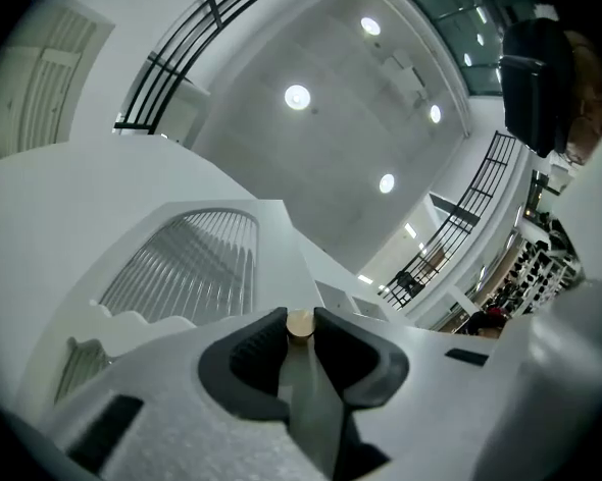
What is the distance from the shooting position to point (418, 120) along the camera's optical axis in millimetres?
3514

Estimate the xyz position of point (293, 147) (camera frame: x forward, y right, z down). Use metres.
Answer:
(3.784, -0.205, -2.549)

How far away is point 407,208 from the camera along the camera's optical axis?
4983 millimetres

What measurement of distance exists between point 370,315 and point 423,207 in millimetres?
6336

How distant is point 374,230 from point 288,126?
4.448m

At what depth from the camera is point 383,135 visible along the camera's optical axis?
12.333 feet

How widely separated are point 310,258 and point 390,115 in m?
5.169

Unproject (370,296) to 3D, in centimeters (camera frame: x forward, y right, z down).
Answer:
(164.1, 80.2, 64.5)

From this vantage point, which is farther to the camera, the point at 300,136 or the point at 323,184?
the point at 323,184

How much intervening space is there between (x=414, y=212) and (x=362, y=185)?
8.206 ft

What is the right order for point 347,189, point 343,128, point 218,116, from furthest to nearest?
point 347,189
point 343,128
point 218,116

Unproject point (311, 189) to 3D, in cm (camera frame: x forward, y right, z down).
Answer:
(448.6, 32.6, -155.9)

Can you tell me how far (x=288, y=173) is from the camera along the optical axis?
4.174 metres

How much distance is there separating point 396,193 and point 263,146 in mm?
4524

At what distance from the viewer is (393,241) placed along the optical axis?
550.7 cm

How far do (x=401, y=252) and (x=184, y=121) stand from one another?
28.200 feet

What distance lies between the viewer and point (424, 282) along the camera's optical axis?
152.97 inches

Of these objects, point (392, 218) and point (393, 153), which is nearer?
point (393, 153)

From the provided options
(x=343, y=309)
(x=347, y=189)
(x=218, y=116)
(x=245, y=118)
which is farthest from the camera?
(x=347, y=189)

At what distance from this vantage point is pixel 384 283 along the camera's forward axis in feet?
22.341

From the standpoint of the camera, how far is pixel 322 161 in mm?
4081

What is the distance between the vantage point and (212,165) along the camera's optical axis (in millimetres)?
1676

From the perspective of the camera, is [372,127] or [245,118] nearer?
[245,118]
